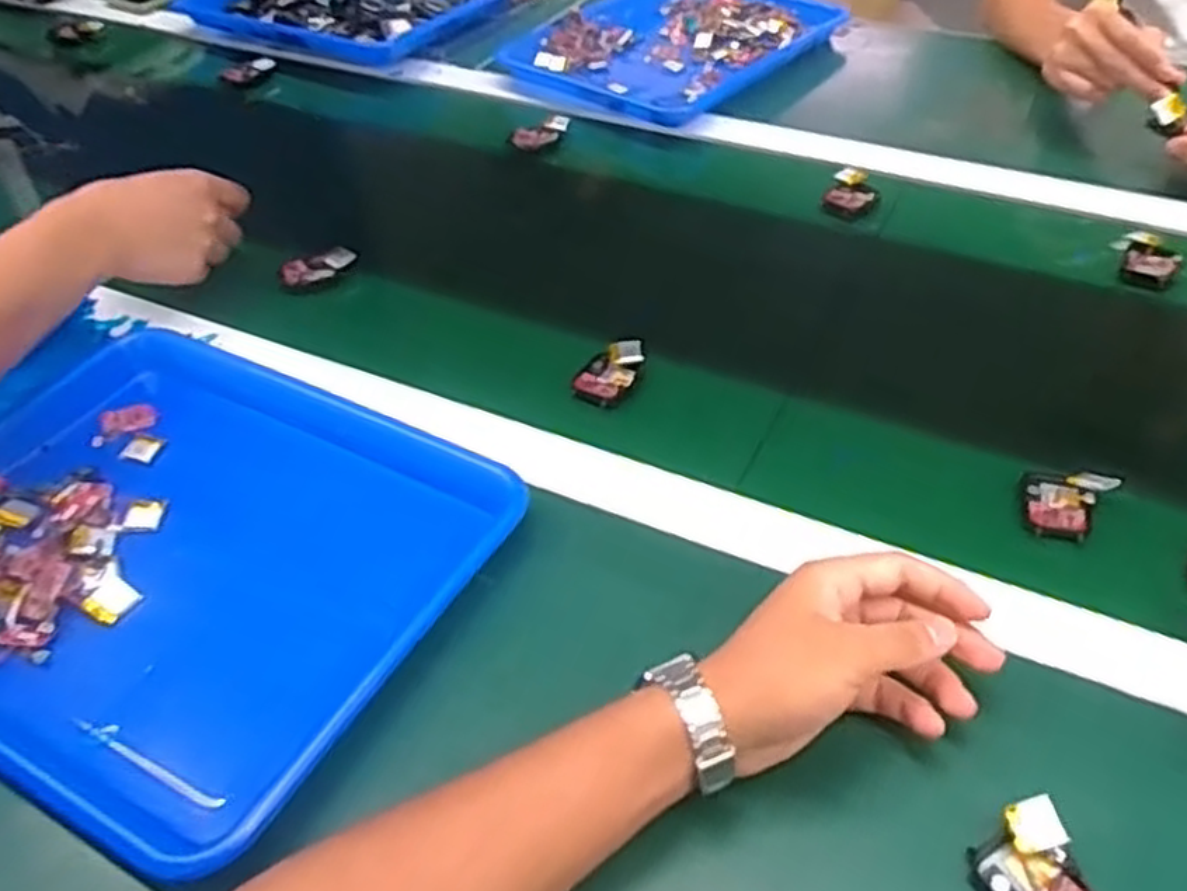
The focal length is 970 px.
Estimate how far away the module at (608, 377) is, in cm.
64.6
